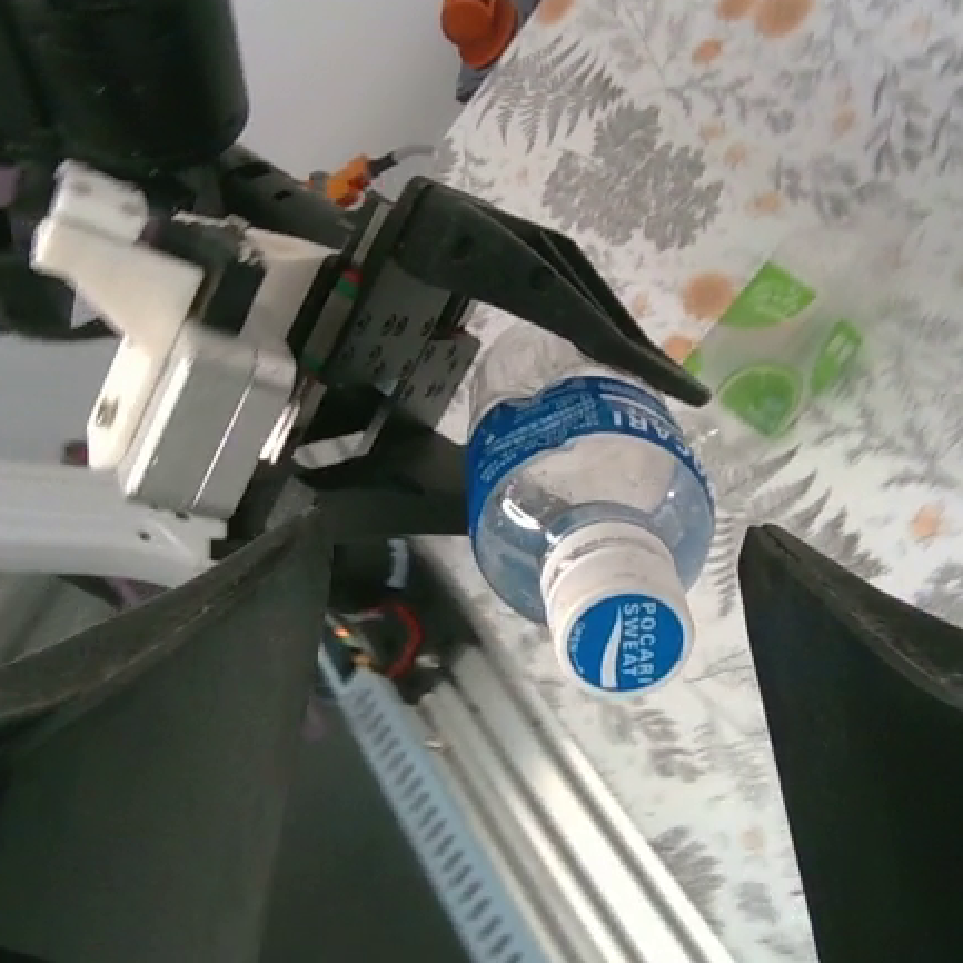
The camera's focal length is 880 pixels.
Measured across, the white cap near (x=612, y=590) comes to 29 mm.
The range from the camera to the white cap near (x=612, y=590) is 179 mm.
